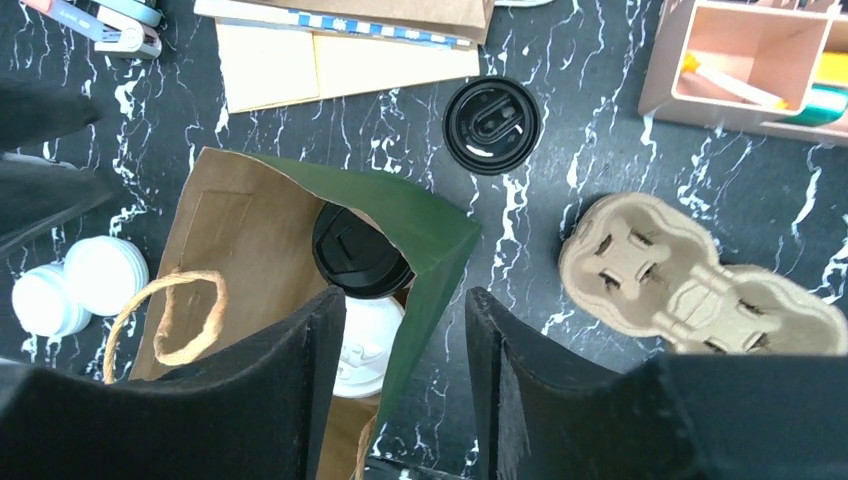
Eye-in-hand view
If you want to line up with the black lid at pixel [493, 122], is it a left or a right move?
right

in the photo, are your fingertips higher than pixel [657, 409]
yes

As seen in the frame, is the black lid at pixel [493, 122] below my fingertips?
no

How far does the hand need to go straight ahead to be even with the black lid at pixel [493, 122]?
approximately 24.8 cm

